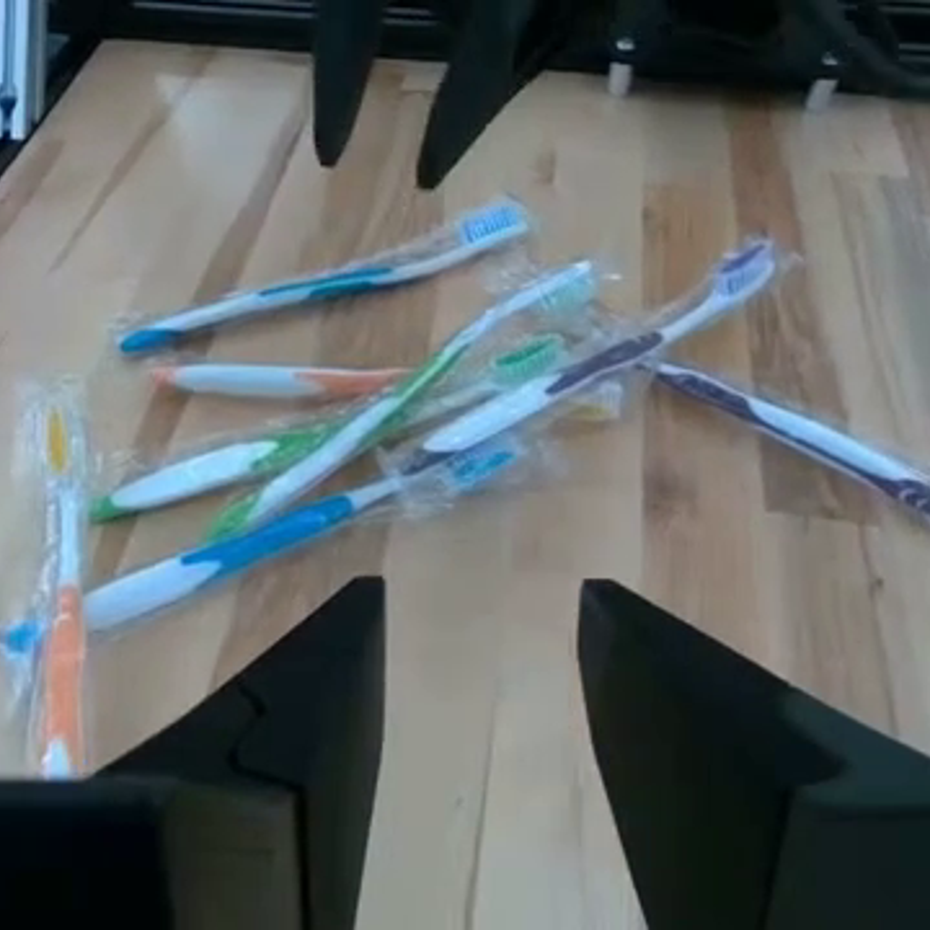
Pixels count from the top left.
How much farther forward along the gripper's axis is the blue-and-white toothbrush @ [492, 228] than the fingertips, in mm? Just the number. 296
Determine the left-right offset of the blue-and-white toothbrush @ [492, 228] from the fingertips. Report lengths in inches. right 1.2
